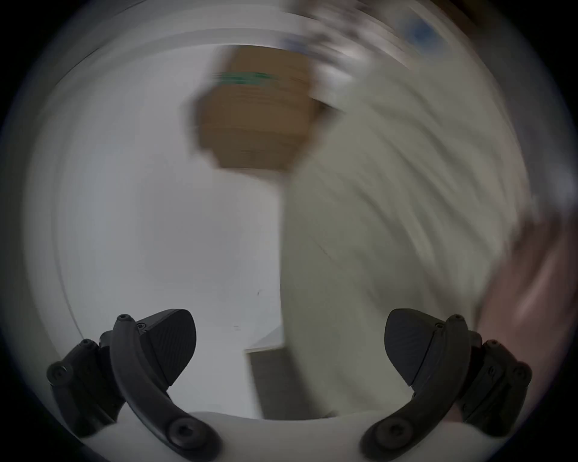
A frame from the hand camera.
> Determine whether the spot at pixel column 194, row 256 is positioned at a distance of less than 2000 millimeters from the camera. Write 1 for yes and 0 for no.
1
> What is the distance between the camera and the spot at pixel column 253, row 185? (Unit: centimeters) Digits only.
117.0
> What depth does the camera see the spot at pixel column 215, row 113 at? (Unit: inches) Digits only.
20.4
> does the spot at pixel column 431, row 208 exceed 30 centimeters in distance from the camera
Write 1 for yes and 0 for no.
0
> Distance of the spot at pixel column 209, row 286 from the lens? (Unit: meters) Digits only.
1.145
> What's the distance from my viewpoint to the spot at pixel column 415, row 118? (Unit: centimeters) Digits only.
18.2
